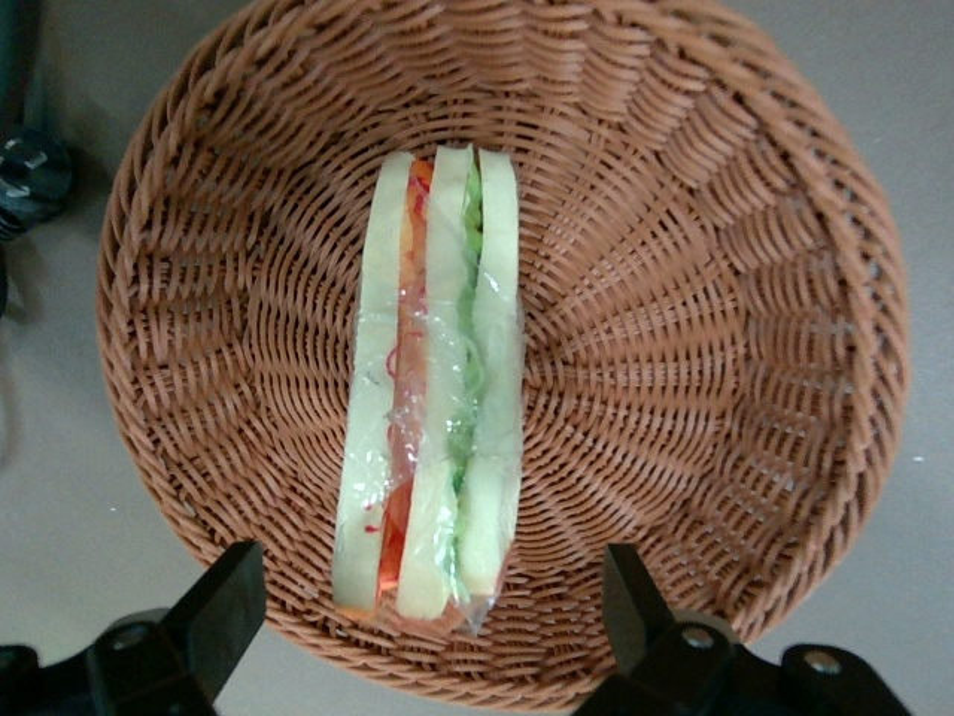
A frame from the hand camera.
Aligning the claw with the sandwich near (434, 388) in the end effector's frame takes 0.1 cm left and 4.6 cm up.
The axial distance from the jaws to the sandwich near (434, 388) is 0.6 cm.
